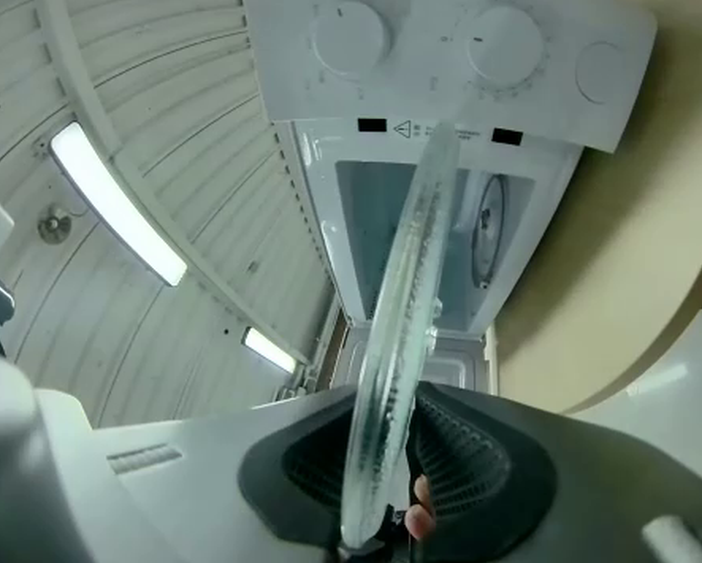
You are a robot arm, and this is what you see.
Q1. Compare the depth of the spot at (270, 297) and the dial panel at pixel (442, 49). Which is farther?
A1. the spot at (270, 297)

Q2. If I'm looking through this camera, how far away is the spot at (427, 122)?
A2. 0.15 m

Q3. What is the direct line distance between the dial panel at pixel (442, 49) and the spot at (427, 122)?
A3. 0.05 m

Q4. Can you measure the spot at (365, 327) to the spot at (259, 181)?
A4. 3.28 m

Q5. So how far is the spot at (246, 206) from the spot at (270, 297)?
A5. 1.42 m

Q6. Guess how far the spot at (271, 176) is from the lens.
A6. 3.34 m

